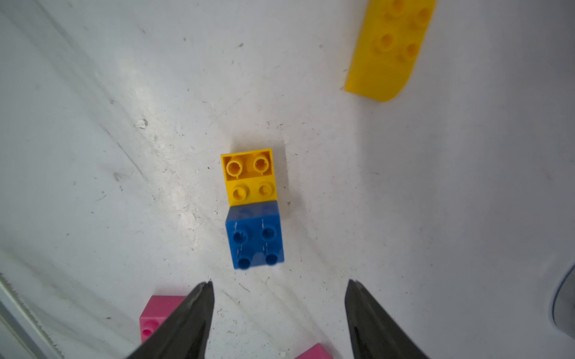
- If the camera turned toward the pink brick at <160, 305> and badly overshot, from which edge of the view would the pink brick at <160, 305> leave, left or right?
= right
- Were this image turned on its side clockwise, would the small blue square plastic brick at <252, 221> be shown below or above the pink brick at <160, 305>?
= below
